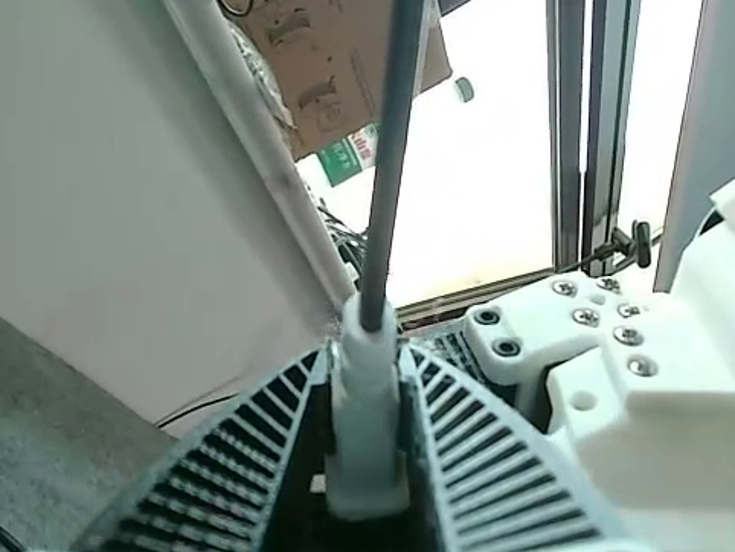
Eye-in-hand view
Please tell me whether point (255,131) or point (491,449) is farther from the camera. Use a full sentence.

Looking at point (255,131) and point (491,449), the one further back is point (255,131).

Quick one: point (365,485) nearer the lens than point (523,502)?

nope

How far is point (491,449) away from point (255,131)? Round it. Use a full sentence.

From point (491,449) to point (255,131) it is 53 centimetres.

